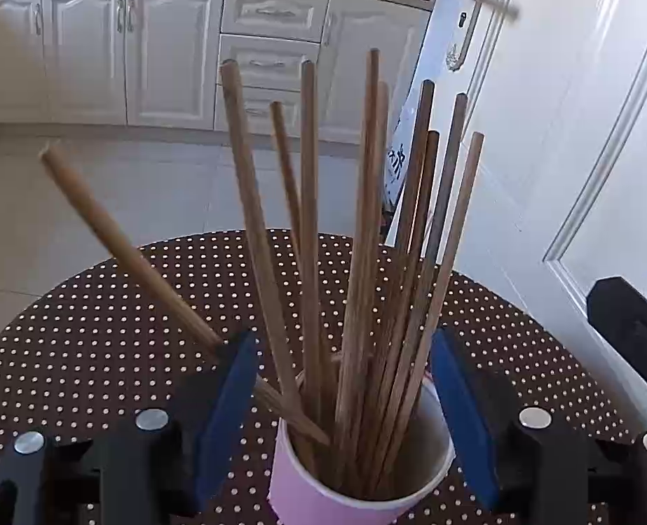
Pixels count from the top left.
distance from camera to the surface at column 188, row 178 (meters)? That's 1.556 m.
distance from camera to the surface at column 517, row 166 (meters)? That's 0.631 m.
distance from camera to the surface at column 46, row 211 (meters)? That's 1.294 m.
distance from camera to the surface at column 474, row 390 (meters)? That's 0.092 m.
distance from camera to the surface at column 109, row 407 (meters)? That's 0.257 m.
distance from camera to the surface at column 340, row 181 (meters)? That's 1.690 m.
